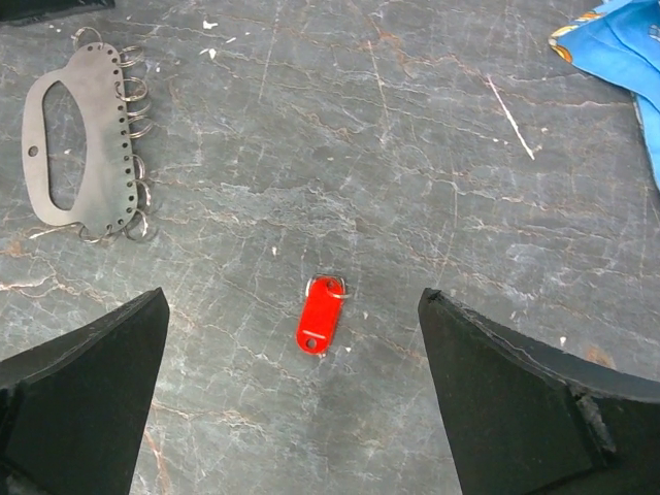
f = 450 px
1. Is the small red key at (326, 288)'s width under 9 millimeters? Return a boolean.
false
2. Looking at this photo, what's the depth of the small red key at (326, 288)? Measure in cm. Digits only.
28.4
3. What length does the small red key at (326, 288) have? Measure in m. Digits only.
0.050
